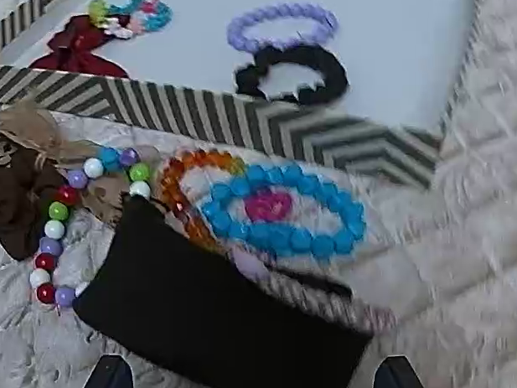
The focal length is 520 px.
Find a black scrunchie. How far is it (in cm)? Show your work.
Location: (312, 56)
Edges: (235, 74), (346, 74)
Size in pixels = 346 - 235 = 111 px
True size ≈ 6.4 cm
Distance from the camera = focal length · true size / size in pixels = 520 · 6.4 / 111 = 30.0 cm
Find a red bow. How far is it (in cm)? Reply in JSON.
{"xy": [70, 49], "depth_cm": 32.7}
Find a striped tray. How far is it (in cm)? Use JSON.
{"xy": [317, 136], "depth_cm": 23.7}
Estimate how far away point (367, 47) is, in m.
0.311
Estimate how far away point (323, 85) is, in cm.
27.1
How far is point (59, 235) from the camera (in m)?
0.235
